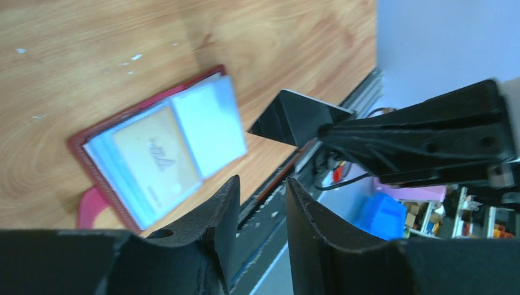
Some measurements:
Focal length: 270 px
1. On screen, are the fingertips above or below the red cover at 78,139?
In the image, the fingertips are below the red cover at 78,139.
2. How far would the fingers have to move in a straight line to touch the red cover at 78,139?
That's about 0.139 meters.
